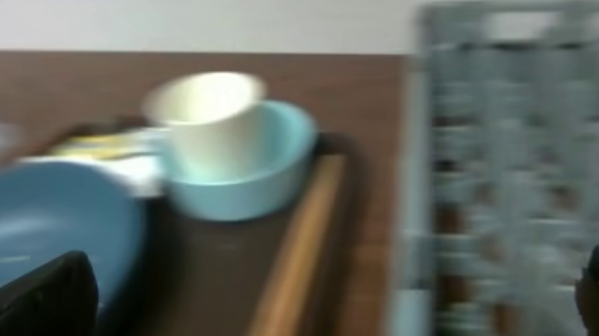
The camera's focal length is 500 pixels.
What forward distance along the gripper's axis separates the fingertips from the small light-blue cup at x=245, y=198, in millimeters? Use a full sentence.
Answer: Along the tool axis, the small light-blue cup at x=245, y=198 sits beyond the tool tip by 220 mm.
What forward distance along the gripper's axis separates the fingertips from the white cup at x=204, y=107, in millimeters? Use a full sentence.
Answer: Along the tool axis, the white cup at x=204, y=107 sits beyond the tool tip by 270 mm.
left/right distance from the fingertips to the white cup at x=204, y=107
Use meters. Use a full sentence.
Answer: Measured left/right from the fingertips, the white cup at x=204, y=107 sits 0.097 m to the left.
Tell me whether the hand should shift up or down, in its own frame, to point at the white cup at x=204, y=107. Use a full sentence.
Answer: To aim directly at the white cup at x=204, y=107, the end effector must shift, in its own frame, down.
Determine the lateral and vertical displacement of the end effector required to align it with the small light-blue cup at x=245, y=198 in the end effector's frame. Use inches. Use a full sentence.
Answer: To center the small light-blue cup at x=245, y=198 on the tool axis, the gripper moves 2.4 in to the left and 5.1 in down.
